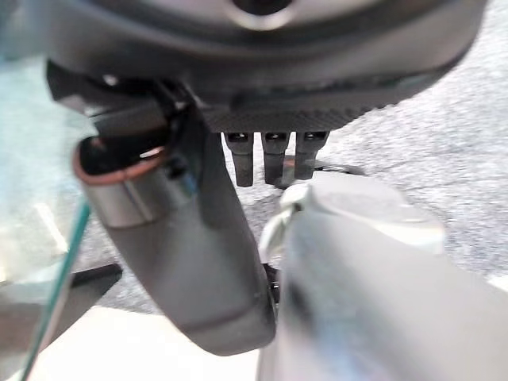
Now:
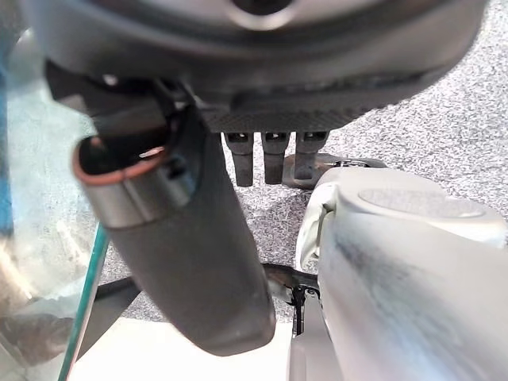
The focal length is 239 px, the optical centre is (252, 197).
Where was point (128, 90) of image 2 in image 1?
on the gripper
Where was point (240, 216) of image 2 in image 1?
on the gripper
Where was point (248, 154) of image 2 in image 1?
on the gripper
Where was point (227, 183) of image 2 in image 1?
on the gripper
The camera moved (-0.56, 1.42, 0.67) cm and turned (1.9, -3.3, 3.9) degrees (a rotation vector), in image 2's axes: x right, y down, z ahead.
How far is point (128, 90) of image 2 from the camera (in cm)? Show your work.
Same point in image 1: it moves with the camera, so can't triangulate
Estimated depth ≈ 5.2 cm
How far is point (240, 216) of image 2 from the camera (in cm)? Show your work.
Same point in image 1: it moves with the camera, so can't triangulate
Estimated depth ≈ 8.2 cm
